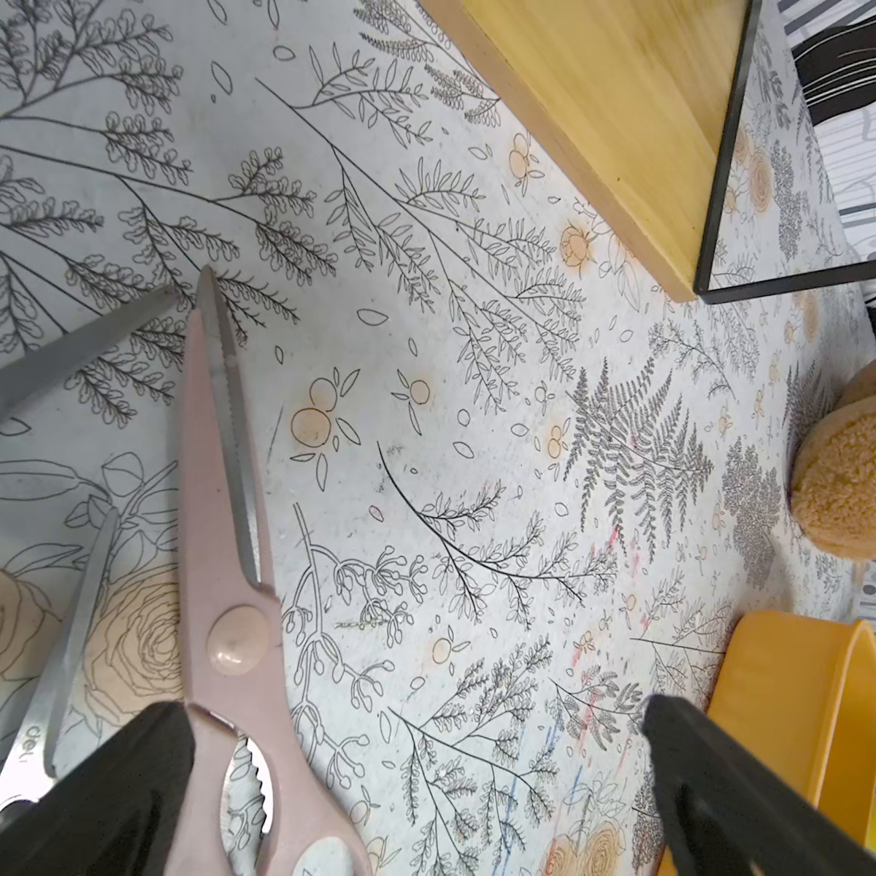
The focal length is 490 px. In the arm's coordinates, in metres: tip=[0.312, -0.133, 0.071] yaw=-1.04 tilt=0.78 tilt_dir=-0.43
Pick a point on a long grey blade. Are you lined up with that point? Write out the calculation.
Long grey blade: pixel (226, 381)
Where the gripper would land, going straight down: (287, 627)
Error right in the image ≈ -0.015 m
Error up in the image ≈ 0.063 m
Image right, in the arm's axes = (cos(yaw), sin(yaw)) = (cos(-1.04), sin(-1.04)) = (0.506, -0.862)
Image up, in the arm's axes = (-sin(yaw), cos(yaw)) = (0.862, 0.506)
Move = error right · image right + error up · image up = -0.015 · (0.506, -0.862) + 0.063 · (0.862, 0.506) = (0.047, 0.045) m
Goal = tip + move = (0.312, -0.133) + (0.047, 0.045) = (0.359, -0.088) m
Length of the move = √(0.047² + 0.045²) = 0.065 m
Lined up (within 0.02 m)? 0.065 ≥ 0.02, so no
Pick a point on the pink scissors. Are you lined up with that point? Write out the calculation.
Pink scissors: pixel (231, 609)
Where the gripper would land, going straight down: (287, 627)
Error right in the image ≈ -0.016 m
Error up in the image ≈ 0.009 m
Image right, in the arm's axes = (cos(yaw), sin(yaw)) = (cos(-1.04), sin(-1.04)) = (0.506, -0.862)
Image up, in the arm's axes = (-sin(yaw), cos(yaw)) = (0.862, 0.506)
Move = error right · image right + error up · image up = -0.016 · (0.506, -0.862) + 0.009 · (0.862, 0.506) = (0.000, 0.018) m
Goal = tip + move = (0.312, -0.133) + (0.000, 0.018) = (0.312, -0.115) m
Length of the move = √(0.000² + 0.018²) = 0.018 m
Lined up (within 0.02 m)? 0.018 < 0.02, so yes
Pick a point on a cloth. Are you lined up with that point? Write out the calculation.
Cloth: pixel (528, 436)
Where the gripper would land, going straight down: (287, 627)
Error right in the image ≈ 0.109 m
Error up in the image ≈ 0.046 m
Image right, in the arm's axes = (cos(yaw), sin(yaw)) = (cos(-1.04), sin(-1.04)) = (0.506, -0.862)
Image up, in the arm's axes = (-sin(yaw), cos(yaw)) = (0.862, 0.506)
Move = error right · image right + error up · image up = 0.109 · (0.506, -0.862) + 0.046 · (0.862, 0.506) = (0.095, -0.071) m
Goal = tip + move = (0.312, -0.133) + (0.095, -0.071) = (0.407, -0.204) m
Length of the move = √(0.095² + (-0.071)²) = 0.119 m
Lined up (within 0.02 m)? 0.119 ≥ 0.02, so no
